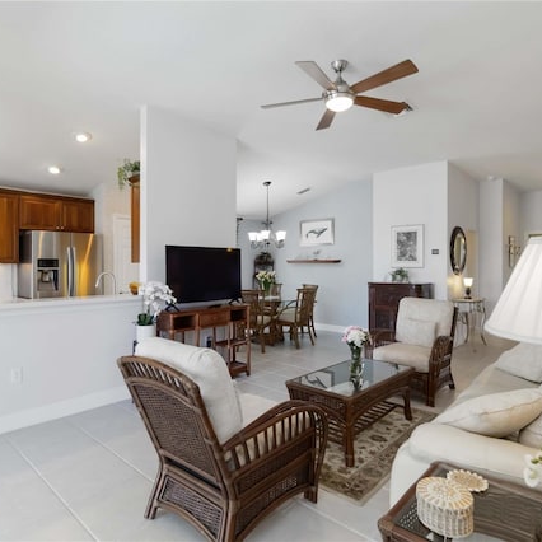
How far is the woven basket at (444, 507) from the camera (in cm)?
113.8
